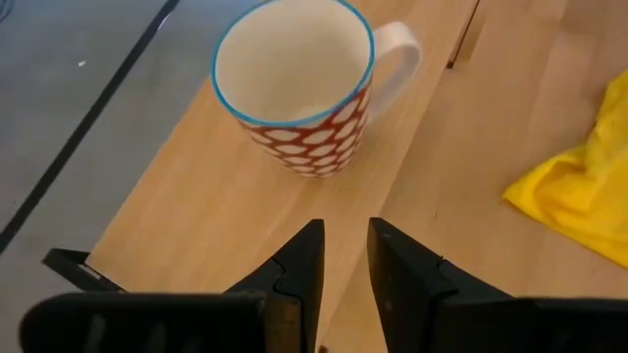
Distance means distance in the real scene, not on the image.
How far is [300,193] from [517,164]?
0.948ft

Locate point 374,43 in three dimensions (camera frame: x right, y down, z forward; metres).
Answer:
(0.031, -0.073, 0.171)

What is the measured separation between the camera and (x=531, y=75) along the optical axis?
1.370 ft

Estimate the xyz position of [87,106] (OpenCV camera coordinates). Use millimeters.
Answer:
(-1121, -359, 1539)

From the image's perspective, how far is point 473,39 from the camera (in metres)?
0.449

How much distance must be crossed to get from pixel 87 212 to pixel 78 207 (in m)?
0.058

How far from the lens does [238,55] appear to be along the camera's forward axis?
176 mm

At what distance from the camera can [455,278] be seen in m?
0.065

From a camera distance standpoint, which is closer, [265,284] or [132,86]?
[265,284]

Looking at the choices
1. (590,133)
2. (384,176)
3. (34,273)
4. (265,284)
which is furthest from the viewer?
(34,273)

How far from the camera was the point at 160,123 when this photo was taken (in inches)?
57.43

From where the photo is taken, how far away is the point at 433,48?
278 millimetres

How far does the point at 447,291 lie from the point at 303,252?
0.110 ft

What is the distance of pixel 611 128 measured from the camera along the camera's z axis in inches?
14.02

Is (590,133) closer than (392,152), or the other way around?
(392,152)

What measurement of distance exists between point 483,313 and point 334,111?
0.388ft

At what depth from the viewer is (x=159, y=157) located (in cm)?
27.5

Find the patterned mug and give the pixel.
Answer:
[298,83]
